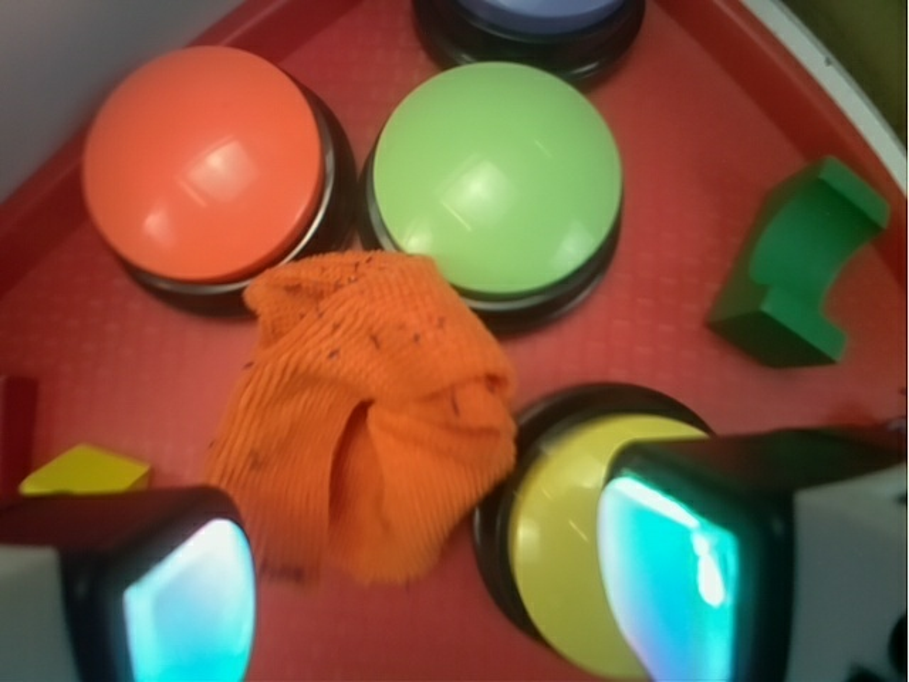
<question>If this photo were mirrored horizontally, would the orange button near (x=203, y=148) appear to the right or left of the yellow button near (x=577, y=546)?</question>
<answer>right</answer>
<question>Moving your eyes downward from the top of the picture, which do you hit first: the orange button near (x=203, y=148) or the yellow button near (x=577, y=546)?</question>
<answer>the orange button</answer>
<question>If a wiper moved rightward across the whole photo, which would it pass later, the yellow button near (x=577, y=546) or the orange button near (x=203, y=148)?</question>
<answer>the yellow button</answer>
